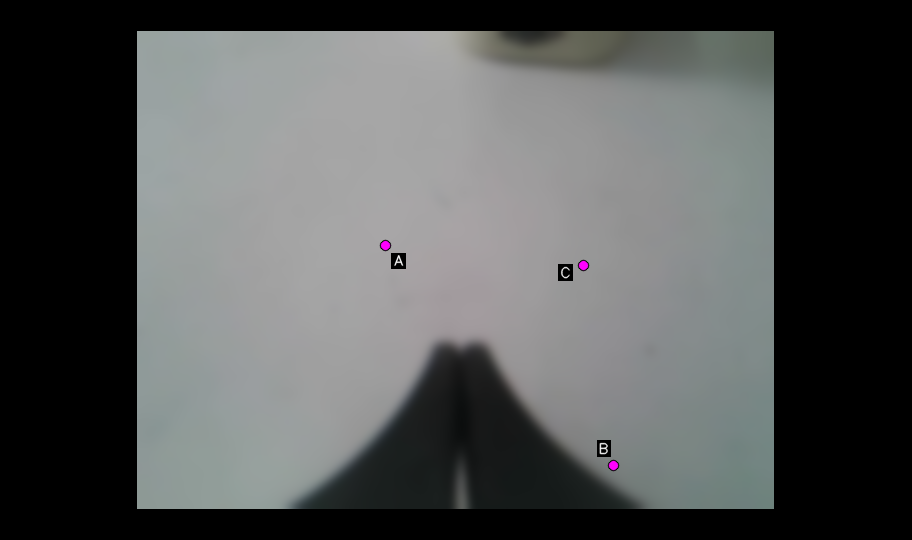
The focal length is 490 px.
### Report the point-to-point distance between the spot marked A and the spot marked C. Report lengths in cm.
Approximately 11.6 centimetres.

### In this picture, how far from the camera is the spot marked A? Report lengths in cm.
Its depth is about 28.8 centimetres.

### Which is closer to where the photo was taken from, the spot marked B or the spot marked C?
Going with the spot marked B.

